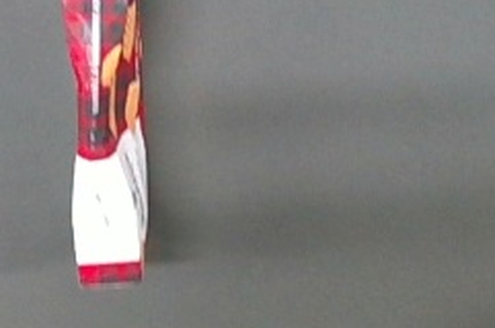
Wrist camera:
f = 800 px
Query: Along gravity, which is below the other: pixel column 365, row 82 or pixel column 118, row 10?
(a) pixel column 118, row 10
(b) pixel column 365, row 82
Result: b
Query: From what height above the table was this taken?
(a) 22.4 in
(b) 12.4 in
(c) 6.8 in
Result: a
